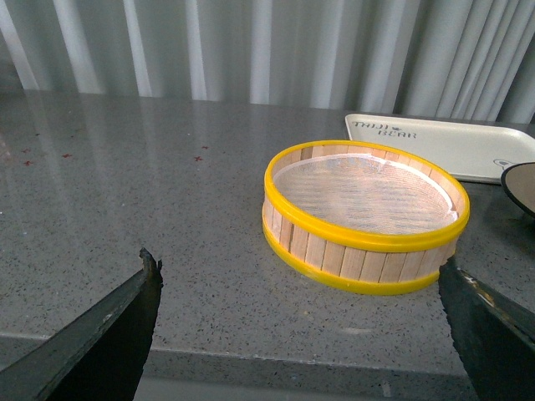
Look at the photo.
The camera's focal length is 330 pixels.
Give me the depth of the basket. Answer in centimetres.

about 28.6 cm

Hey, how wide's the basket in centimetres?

about 18.4 cm

